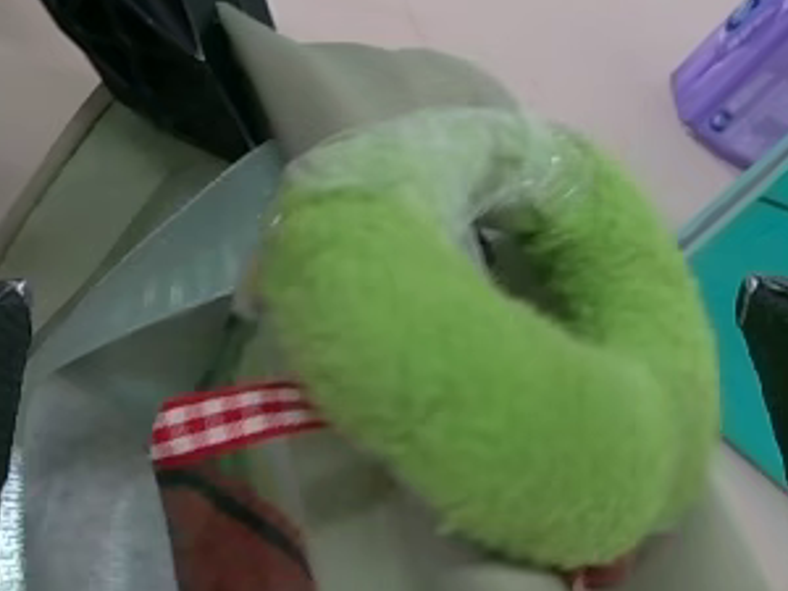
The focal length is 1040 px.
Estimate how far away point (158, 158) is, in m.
0.184
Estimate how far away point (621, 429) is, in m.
0.115
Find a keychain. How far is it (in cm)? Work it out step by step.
Location: (497, 332)
Edge pixels: (346, 131), (661, 529)
Size in the image = √((661 − 346)² + (529 − 131)²) = 508 px
True size ≈ 5.9 cm
Depth = focal length × true size ÷ size in the image = 1040 × 5.9 ÷ 508 = 12.1 cm
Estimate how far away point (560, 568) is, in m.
0.116
